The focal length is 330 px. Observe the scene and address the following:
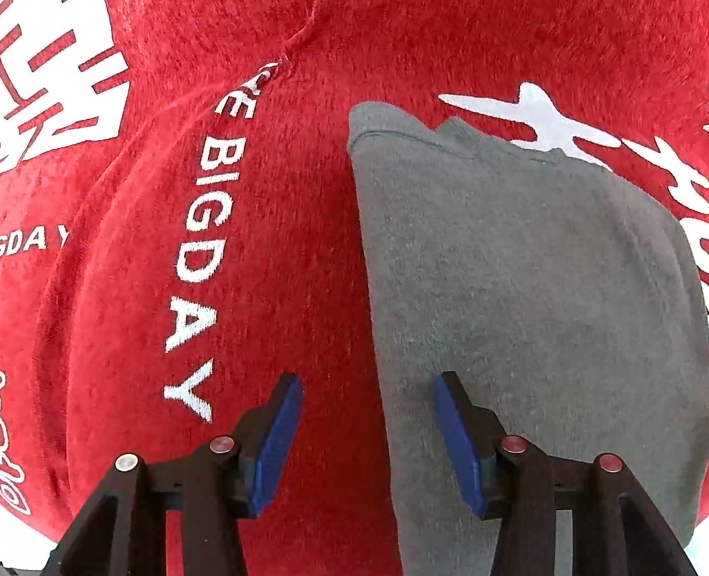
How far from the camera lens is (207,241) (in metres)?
0.20

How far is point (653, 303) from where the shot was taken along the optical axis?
0.417ft

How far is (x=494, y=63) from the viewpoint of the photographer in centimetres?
23.2

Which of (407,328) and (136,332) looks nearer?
(407,328)

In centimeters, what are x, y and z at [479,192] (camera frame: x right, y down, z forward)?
(6.1, -4.8, 15.4)

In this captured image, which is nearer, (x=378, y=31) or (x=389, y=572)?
(x=389, y=572)

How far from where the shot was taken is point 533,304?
0.13m

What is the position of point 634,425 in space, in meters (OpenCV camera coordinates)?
(0.131, 0.065, 0.107)

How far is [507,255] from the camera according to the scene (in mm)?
137

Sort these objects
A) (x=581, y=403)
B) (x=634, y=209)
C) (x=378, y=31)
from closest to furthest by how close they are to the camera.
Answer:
(x=581, y=403)
(x=634, y=209)
(x=378, y=31)

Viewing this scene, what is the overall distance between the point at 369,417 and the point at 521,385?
0.08 meters

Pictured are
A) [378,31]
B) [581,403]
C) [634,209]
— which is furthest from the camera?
[378,31]

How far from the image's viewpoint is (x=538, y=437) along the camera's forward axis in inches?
4.25

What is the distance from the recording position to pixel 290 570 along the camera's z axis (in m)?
0.15

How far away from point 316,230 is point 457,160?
9.0 centimetres

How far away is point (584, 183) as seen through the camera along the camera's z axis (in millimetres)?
160

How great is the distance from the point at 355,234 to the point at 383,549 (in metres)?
0.19

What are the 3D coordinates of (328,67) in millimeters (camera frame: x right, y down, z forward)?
(-24, -189, 244)

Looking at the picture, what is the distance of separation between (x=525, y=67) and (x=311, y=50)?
0.635 feet

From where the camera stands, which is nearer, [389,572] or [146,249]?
[389,572]

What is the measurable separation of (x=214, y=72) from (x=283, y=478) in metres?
0.34

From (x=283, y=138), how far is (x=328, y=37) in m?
0.10

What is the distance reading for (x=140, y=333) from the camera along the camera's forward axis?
0.597 feet
